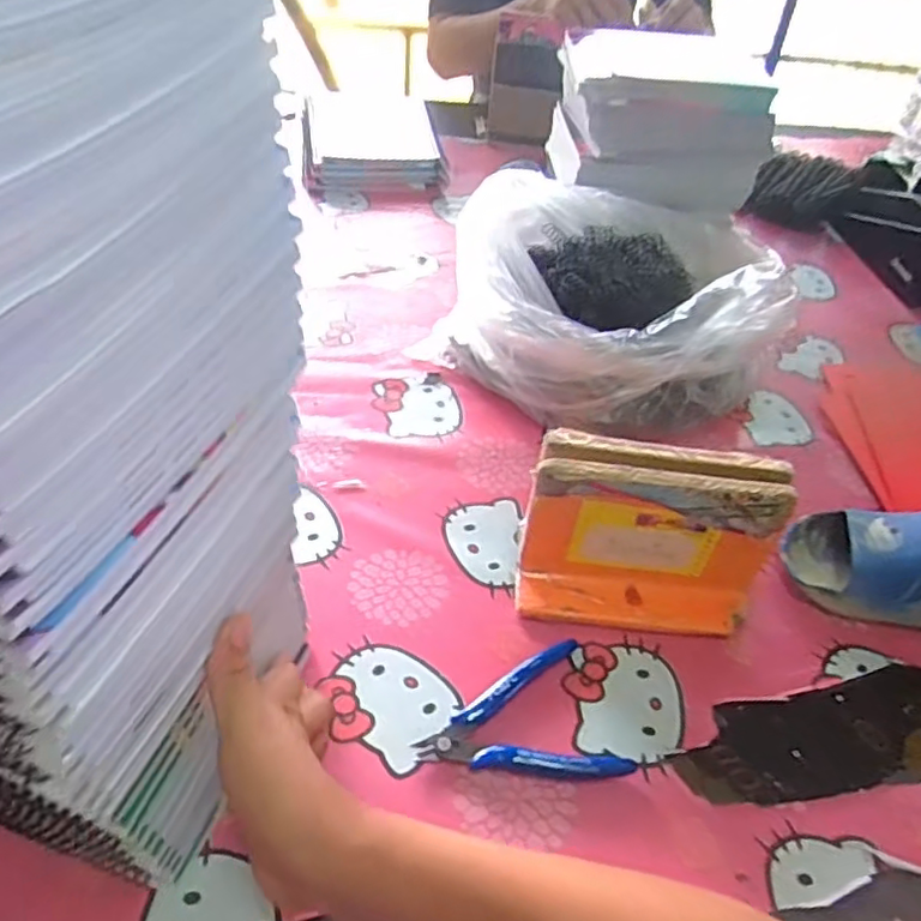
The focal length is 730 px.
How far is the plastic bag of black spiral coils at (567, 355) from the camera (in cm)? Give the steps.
Edges: (454, 241), (796, 321)
Physical size across the view ≈ 31.2 cm
Size in pixels = √((796 - 454)² + (321 - 241)²) = 351 px
Depth = focal length · physical size / size in pixels = 730 · 31.2 / 351 = 64.9 cm
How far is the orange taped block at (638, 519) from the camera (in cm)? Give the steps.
Edges: (524, 518), (771, 553)
Physical size across the view ≈ 16.4 cm
Size in pixels = √((771 - 524)² + (553 - 518)²) = 249 px
Depth = focal length · physical size / size in pixels = 730 · 16.4 / 249 = 48.1 cm
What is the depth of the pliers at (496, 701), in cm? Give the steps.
Edges: (423, 759), (634, 761)
Physical size across the view ≈ 12.5 cm
Size in pixels = √((634 - 423)² + (761 - 759)²) = 211 px
Depth = focal length · physical size / size in pixels = 730 · 12.5 / 211 = 43.2 cm
